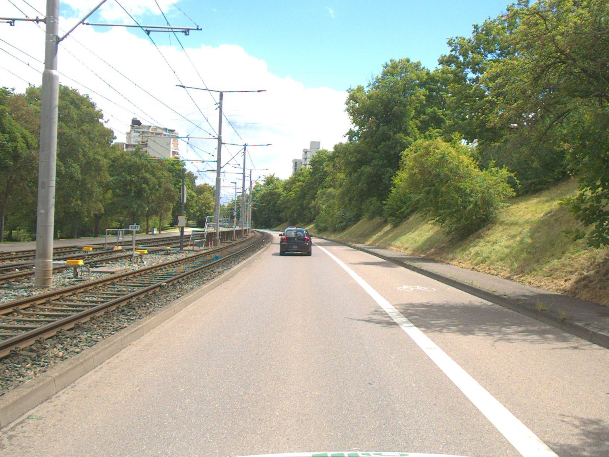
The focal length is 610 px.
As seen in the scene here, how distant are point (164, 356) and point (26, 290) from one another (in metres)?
8.05

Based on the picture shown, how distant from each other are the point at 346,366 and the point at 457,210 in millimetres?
20651

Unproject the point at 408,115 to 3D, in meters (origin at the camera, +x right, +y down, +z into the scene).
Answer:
(9.53, -9.84, 55.86)

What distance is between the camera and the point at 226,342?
8297 millimetres

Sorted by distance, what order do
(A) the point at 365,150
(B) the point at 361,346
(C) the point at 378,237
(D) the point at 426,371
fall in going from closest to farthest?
(D) the point at 426,371, (B) the point at 361,346, (C) the point at 378,237, (A) the point at 365,150

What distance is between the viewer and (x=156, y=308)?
1070cm

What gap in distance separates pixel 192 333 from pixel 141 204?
2503 inches

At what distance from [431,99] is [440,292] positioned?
52130 mm

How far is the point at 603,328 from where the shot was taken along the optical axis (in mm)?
8623

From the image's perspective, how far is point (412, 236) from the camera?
123 ft

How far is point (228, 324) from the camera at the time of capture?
968 cm

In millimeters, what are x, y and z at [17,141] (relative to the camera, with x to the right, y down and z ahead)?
(-14330, -4121, 31267)

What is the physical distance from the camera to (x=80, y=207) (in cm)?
4824

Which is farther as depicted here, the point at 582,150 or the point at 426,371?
the point at 582,150

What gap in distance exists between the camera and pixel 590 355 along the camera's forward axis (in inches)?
296

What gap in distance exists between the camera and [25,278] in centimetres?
1587

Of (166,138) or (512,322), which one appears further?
(166,138)

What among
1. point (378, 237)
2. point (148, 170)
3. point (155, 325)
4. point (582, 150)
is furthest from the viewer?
point (148, 170)

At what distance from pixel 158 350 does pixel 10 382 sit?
83.5 inches

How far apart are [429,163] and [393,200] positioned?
22074 millimetres

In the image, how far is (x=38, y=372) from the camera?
19.7 ft

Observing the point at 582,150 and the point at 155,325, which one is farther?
the point at 582,150

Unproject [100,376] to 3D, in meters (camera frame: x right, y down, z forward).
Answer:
(-2.04, 1.41, 6.24)
